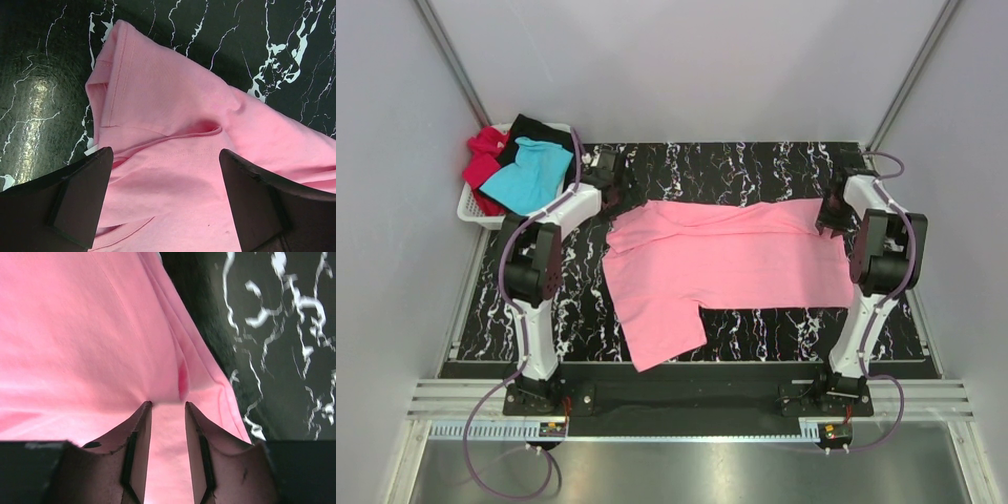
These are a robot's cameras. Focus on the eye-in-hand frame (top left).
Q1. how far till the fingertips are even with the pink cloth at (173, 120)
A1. 45 millimeters

